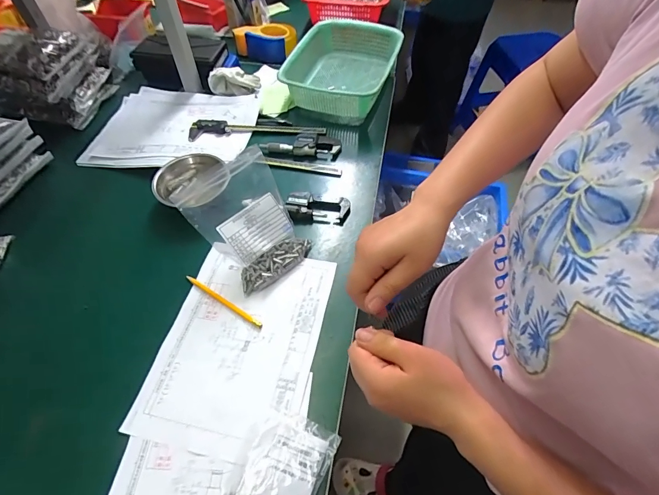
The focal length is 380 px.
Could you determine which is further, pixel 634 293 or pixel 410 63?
pixel 410 63

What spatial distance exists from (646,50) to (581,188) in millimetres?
83

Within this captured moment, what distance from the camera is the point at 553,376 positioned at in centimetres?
21.0

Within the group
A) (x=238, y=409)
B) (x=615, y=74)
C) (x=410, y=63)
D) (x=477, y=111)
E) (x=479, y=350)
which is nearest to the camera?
(x=615, y=74)

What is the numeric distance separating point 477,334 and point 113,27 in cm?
91.4

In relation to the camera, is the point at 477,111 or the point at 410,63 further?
the point at 477,111

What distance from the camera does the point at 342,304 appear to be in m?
0.567

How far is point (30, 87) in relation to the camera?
0.673m

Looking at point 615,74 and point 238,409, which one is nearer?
point 615,74

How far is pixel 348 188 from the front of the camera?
687 mm

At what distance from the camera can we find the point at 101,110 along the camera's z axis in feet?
2.511

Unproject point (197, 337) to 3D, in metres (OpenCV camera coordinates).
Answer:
(-0.185, 0.125, 0.526)

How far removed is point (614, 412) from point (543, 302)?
6.1cm

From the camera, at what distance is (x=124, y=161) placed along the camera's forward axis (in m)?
0.696

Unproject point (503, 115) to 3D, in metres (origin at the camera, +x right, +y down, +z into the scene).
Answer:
(0.165, -0.126, 0.357)

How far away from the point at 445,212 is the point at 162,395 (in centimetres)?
41.0

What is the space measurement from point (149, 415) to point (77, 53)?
0.653 metres

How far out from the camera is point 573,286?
0.643 feet

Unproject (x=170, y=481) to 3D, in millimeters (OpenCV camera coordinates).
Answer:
(-180, 264, 425)

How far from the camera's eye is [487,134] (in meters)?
0.354

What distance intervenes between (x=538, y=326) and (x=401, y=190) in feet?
3.071

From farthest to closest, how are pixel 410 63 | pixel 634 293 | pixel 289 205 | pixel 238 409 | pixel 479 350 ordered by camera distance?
pixel 410 63 > pixel 289 205 > pixel 238 409 > pixel 479 350 > pixel 634 293

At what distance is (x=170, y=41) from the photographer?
2.258 ft
